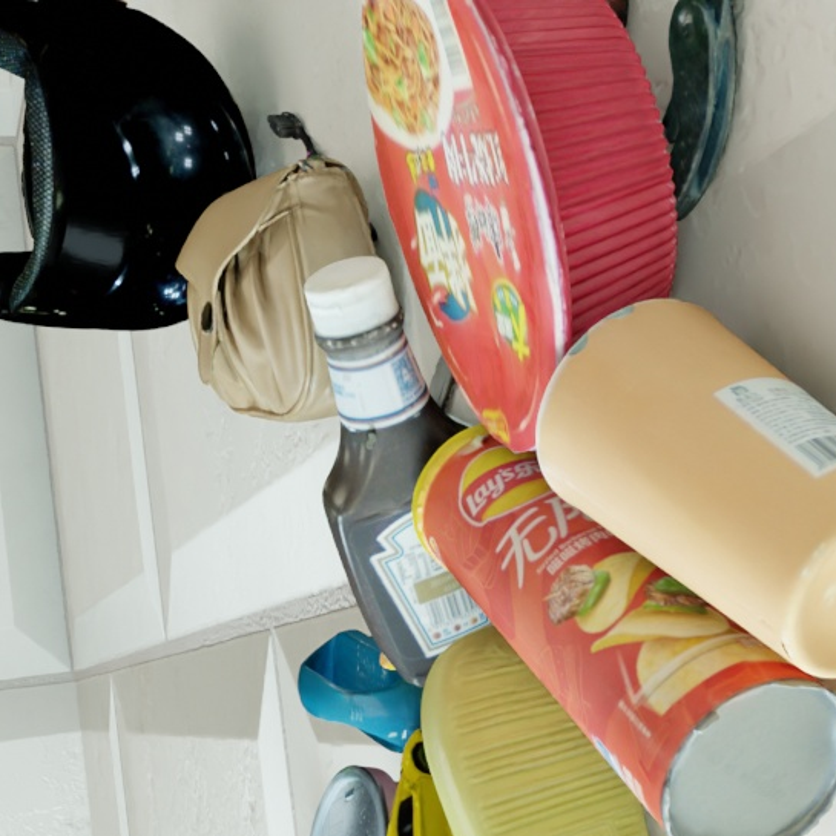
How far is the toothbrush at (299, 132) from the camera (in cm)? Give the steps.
Edges: (270, 114), (378, 234)
Actual size across the view ≈ 10.1 cm
Size in pixels = √((378 - 270)² + (234 - 114)²) = 161 px
Focal length ≈ 1410 px
Distance from the camera = focal length · actual size / size in pixels = 1410 · 10.1 / 161 = 88.5 cm
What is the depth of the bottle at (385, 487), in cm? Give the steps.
Edges: (366, 255), (420, 685)
Actual size across the view ≈ 19.1 cm
Size in pixels = √((420 - 366)² + (685 - 255)²) = 433 px
Distance from the camera = focal length · actual size / size in pixels = 1410 · 19.1 / 433 = 62.2 cm
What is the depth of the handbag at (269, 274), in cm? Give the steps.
Edges: (297, 161), (297, 423)
Actual size across the view ≈ 15.7 cm
Size in pixels = 423 - 161 = 262 px
Distance from the camera = focal length · actual size / size in pixels = 1410 · 15.7 / 262 = 84.5 cm
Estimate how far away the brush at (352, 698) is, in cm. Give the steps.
Edges: (299, 671), (419, 724)
Actual size across the view ≈ 7.4 cm
Size in pixels = √((419 - 299)² + (724 - 671)²) = 131 px
Distance from the camera = focal length · actual size / size in pixels = 1410 · 7.4 / 131 = 79.6 cm
